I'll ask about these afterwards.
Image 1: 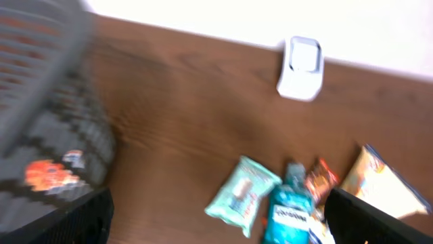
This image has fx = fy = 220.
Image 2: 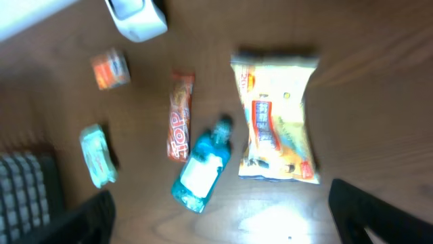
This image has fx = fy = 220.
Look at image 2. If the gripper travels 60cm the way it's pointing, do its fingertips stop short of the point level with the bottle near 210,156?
no
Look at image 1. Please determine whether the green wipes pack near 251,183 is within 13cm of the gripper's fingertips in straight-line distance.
no
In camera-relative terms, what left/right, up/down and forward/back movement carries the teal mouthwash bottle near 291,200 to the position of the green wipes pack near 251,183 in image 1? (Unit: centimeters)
6.3 left; 2.6 up; 2.0 forward
